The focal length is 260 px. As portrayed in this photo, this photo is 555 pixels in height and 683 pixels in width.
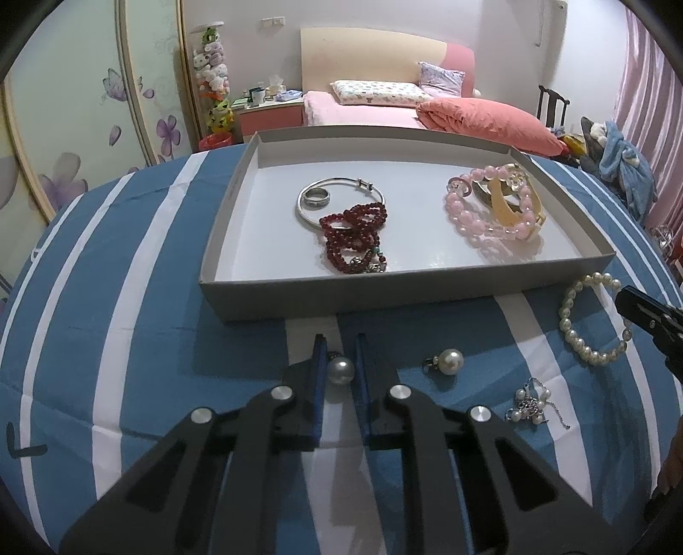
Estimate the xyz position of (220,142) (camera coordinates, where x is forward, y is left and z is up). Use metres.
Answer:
(1.463, 0.807, 0.914)

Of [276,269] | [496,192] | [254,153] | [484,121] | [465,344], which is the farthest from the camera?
[484,121]

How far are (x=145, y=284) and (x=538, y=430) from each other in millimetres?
266

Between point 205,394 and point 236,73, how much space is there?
85.95 inches

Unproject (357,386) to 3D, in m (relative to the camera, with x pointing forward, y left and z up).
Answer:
(0.115, -0.008, -0.050)

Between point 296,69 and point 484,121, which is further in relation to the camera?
point 296,69

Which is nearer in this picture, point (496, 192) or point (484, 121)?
point (496, 192)

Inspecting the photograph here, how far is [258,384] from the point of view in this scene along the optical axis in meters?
0.115

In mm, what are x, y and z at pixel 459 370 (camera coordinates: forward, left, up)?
(121, -62, -48)

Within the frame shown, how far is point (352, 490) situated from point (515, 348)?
0.387 ft

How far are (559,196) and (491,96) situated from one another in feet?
8.584

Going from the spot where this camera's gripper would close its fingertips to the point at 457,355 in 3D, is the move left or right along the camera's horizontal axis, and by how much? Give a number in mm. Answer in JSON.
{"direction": "right", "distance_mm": 57}

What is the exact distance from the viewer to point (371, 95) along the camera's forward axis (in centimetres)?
136.7

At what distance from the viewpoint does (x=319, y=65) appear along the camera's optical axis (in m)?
1.461

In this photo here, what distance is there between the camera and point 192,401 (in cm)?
10.6

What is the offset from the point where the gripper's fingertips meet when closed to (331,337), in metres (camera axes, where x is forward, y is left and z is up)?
(0.002, 0.005, 0.005)

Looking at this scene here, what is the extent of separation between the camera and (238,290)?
0.371 ft

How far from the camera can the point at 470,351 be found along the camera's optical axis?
0.418 ft

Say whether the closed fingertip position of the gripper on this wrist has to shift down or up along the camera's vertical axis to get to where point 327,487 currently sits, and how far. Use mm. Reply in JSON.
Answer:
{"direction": "down", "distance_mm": 54}

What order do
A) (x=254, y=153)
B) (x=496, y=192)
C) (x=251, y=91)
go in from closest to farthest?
(x=496, y=192) → (x=254, y=153) → (x=251, y=91)

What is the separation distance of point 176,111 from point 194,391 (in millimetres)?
1942

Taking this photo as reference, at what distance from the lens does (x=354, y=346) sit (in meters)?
0.130

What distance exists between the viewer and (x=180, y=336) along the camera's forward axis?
0.128m

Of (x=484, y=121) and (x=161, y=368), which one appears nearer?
(x=161, y=368)

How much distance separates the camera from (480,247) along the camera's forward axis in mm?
178

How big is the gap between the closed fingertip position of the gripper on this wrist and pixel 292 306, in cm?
3.2

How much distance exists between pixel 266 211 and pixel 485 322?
176mm
